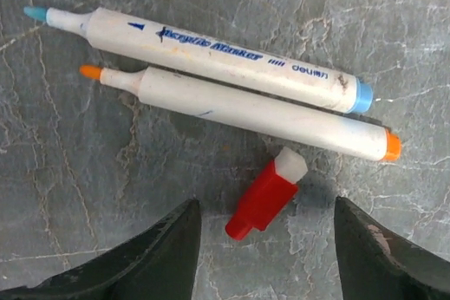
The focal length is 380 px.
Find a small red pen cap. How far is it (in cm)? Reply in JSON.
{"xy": [271, 192], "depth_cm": 13.6}
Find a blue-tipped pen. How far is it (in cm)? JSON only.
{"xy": [34, 11], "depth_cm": 11.1}
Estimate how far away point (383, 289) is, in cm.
8.1
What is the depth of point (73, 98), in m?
0.130
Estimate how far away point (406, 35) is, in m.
0.127
